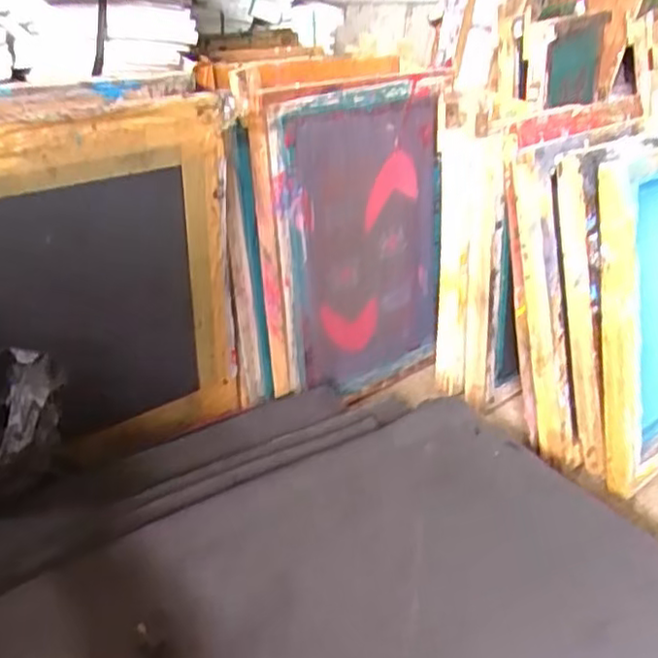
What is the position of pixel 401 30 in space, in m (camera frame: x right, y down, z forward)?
(0.163, -0.674, 1.576)

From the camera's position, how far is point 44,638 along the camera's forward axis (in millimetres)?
544

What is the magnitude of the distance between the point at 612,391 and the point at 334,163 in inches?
18.58

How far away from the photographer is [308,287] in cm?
96.0

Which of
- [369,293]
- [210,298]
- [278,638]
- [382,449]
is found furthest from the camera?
[369,293]

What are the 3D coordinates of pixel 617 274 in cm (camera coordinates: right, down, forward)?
(35.2, -6.7, 85.0)

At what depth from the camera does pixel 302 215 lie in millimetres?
906

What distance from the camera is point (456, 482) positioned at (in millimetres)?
762

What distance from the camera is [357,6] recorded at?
1422mm

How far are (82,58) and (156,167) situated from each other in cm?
14.3

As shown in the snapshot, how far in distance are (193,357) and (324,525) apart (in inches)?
10.91

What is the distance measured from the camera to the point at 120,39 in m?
0.77

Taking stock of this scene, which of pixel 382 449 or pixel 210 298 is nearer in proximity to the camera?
pixel 382 449

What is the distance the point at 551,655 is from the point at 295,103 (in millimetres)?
660

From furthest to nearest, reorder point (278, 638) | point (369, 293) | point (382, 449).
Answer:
point (369, 293), point (382, 449), point (278, 638)

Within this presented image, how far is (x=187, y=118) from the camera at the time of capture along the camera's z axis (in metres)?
0.79

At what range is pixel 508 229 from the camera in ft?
3.05

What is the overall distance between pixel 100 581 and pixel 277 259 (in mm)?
471

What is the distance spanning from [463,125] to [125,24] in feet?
1.52

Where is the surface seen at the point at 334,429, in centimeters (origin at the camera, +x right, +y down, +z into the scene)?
(0.6, 11.9, 82.7)

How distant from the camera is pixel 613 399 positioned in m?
0.92

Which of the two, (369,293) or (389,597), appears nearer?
(389,597)

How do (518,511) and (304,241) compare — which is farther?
(304,241)
